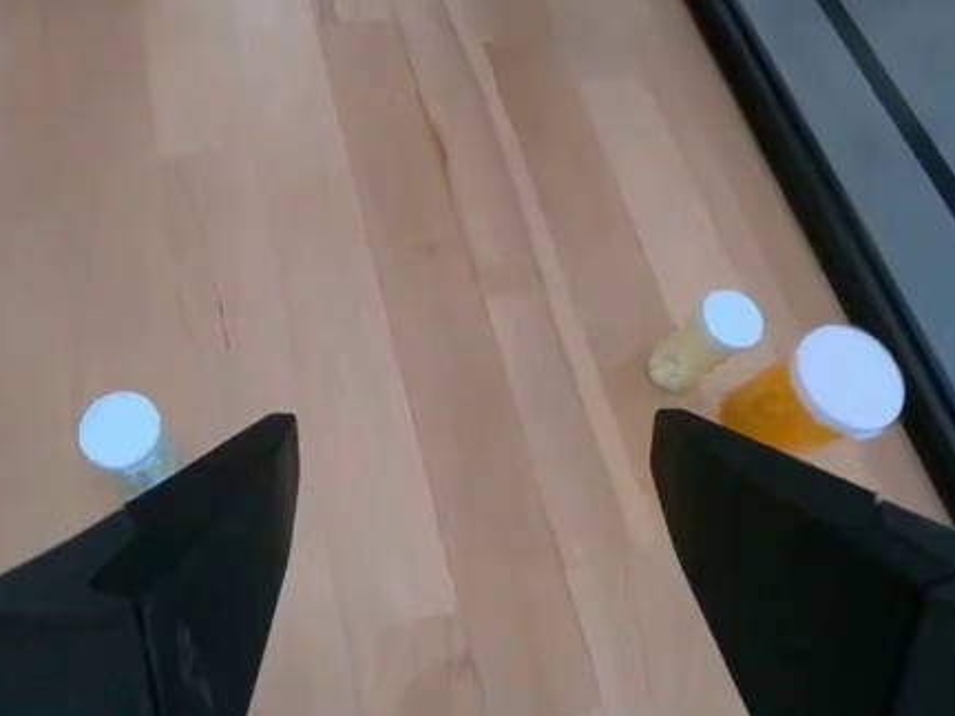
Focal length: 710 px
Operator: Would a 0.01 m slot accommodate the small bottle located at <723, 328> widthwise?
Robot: No
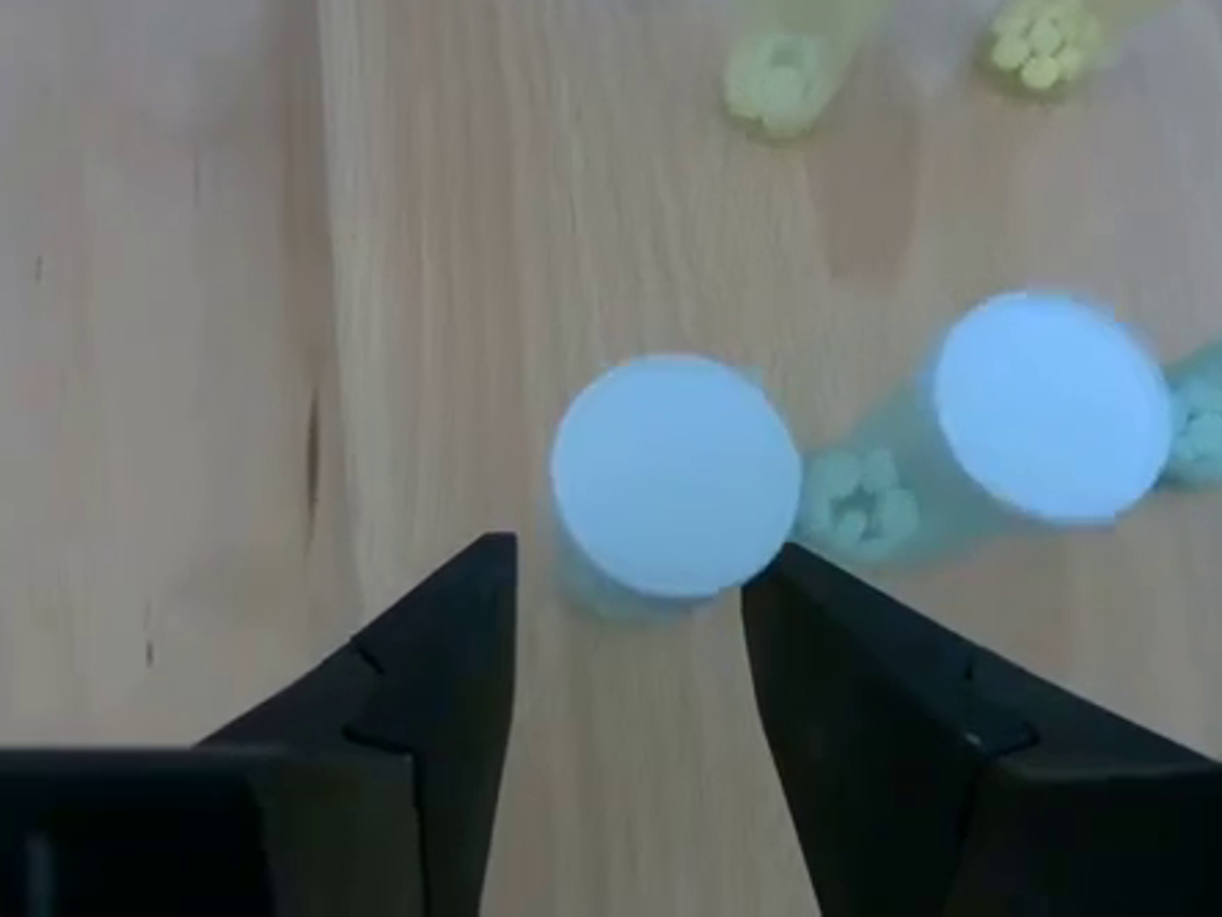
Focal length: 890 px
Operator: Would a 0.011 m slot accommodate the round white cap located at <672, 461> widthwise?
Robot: No
